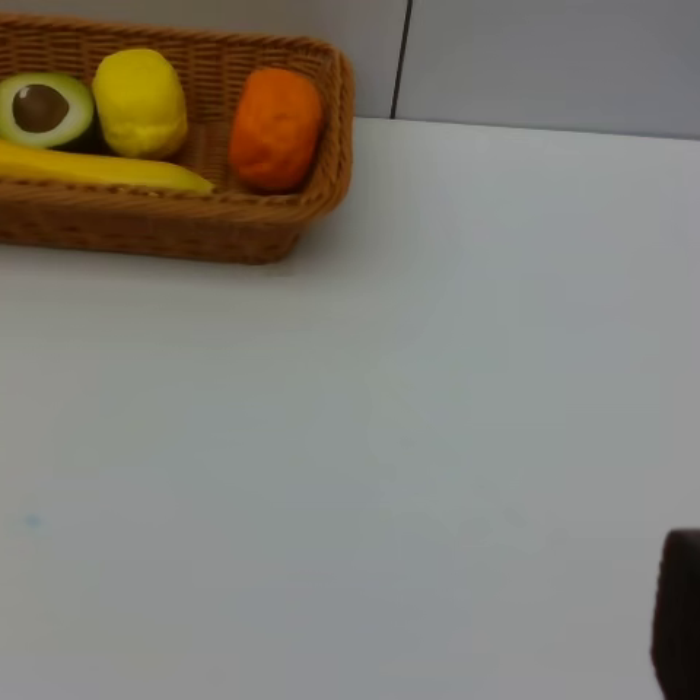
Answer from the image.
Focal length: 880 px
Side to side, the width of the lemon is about 5 cm.
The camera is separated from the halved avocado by 56 cm.
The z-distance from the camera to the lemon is 55 cm.
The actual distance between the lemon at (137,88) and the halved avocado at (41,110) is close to 6 cm.
